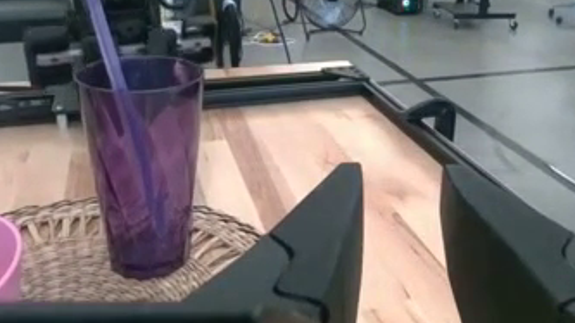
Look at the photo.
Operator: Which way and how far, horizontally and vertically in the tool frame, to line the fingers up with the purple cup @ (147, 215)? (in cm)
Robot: left 15.7 centimetres, down 16.7 centimetres
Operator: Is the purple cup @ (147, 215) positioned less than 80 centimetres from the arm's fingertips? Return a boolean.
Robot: true
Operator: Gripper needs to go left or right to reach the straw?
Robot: left
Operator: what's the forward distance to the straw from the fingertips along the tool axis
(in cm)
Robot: 24.4 centimetres
